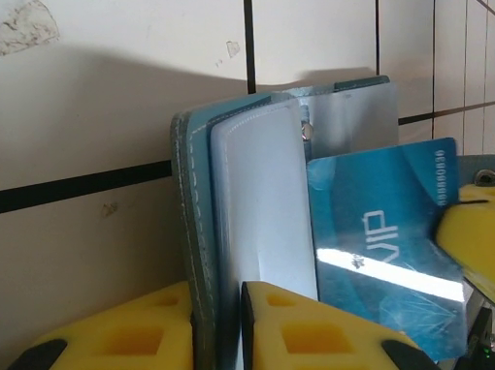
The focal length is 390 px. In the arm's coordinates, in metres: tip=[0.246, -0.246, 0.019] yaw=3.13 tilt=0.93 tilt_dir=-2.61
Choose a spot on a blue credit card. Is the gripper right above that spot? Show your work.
Blue credit card: pixel (381, 215)
Spot straight below the gripper: (192, 287)
Error right in the picture: about 0.069 m
Error up in the picture: about 0.013 m
Picture right, in the arm's axes = (cos(yaw), sin(yaw)) = (cos(3.13), sin(3.13)) = (-1.000, 0.012)
Picture up, in the arm's axes = (-sin(yaw), cos(yaw)) = (-0.012, -1.000)
Move = error right * picture right + error up * picture up = 0.069 * (-1.000, 0.012) + 0.013 * (-0.012, -1.000) = (-0.069, -0.012) m
Goal = tip + move = (0.246, -0.246) + (-0.069, -0.012) = (0.177, -0.258) m
Length of the move = sqrt((-0.069)^2 + (-0.012)^2) = 0.070 m
Lined up (within 0.02 m)? 0.070 >= 0.02, so no
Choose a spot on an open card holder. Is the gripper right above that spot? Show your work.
Open card holder: pixel (257, 197)
Spot straight below the gripper: (192, 287)
Error right in the picture: about 0.011 m
Error up in the picture: about 0.024 m
Picture right, in the arm's axes = (cos(yaw), sin(yaw)) = (cos(3.13), sin(3.13)) = (-1.000, 0.012)
Picture up, in the arm's axes = (-sin(yaw), cos(yaw)) = (-0.012, -1.000)
Move = error right * picture right + error up * picture up = 0.011 * (-1.000, 0.012) + 0.024 * (-0.012, -1.000) = (-0.011, -0.024) m
Goal = tip + move = (0.246, -0.246) + (-0.011, -0.024) = (0.235, -0.270) m
Length of the move = sqrt((-0.011)^2 + (-0.024)^2) = 0.026 m
Lined up (within 0.02 m)? 0.026 >= 0.02, so no
